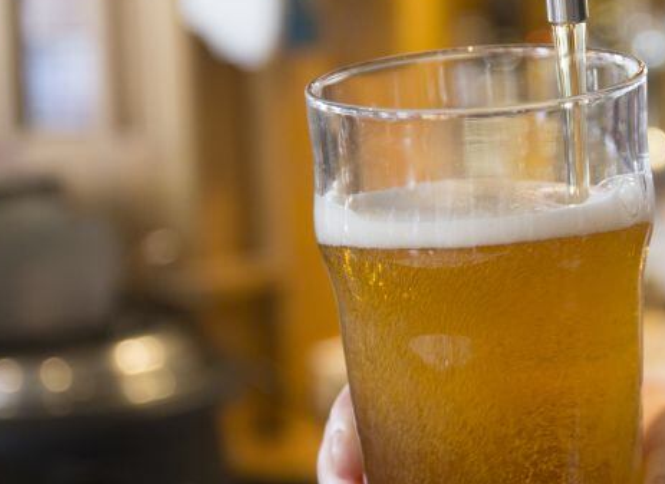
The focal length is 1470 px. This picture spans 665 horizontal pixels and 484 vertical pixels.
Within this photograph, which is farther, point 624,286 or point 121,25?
point 121,25

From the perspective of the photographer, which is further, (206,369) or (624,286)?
(206,369)

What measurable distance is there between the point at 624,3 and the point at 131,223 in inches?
60.5

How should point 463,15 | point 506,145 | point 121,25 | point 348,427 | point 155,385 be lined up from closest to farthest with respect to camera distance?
point 506,145 → point 348,427 → point 155,385 → point 121,25 → point 463,15

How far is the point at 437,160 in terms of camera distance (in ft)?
2.26

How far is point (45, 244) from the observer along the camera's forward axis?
2561mm

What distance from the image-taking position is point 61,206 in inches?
111

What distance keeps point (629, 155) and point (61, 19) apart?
262 centimetres

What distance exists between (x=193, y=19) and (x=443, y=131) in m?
2.32

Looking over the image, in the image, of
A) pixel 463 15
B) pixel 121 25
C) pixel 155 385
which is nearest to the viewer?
pixel 155 385

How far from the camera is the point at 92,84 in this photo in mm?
3192

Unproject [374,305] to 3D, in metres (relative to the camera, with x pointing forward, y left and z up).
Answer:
(0.71, -0.02, -0.03)

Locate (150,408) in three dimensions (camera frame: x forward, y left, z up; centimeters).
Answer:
(248, 29, -27)

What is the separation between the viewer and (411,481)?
0.72 meters

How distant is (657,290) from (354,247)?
2.91 m

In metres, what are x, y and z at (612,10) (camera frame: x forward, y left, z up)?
(3.94, -0.76, 0.63)

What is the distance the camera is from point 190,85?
307 cm

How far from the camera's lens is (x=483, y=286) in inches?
26.2

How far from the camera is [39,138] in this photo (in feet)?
10.8

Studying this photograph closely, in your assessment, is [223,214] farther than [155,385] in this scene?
Yes

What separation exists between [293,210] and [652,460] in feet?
8.19

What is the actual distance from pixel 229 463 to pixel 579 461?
7.26ft

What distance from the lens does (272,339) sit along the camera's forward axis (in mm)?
3340
